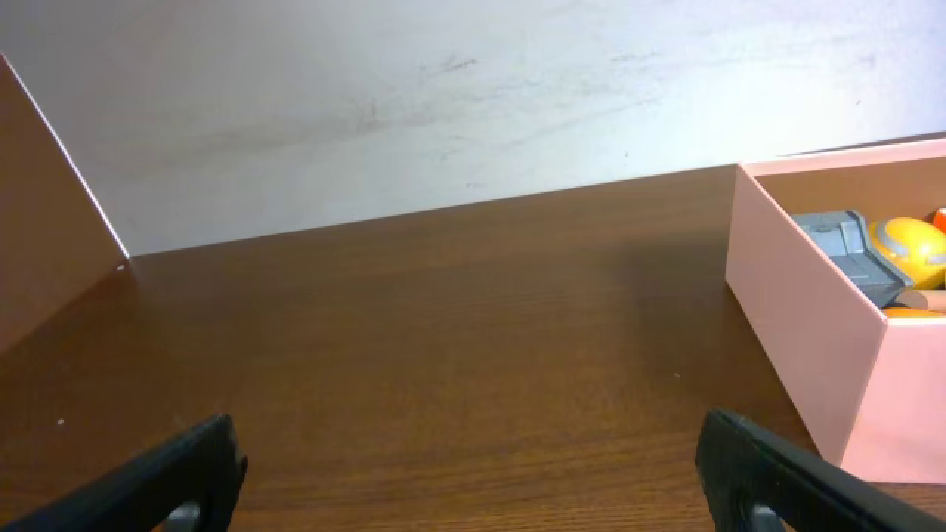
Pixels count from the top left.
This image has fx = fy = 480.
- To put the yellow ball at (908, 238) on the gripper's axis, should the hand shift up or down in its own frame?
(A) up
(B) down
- (B)
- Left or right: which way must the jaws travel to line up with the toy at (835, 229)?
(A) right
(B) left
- (A)
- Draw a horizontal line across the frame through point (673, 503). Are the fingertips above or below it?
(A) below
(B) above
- (B)
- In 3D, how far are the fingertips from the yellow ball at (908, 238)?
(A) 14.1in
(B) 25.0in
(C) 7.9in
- (A)
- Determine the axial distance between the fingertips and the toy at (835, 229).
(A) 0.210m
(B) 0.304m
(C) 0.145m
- (A)
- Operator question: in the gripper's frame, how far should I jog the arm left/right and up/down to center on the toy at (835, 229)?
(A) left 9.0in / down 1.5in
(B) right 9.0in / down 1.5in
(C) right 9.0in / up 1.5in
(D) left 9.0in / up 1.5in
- (B)
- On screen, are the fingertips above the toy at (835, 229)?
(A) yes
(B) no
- (B)
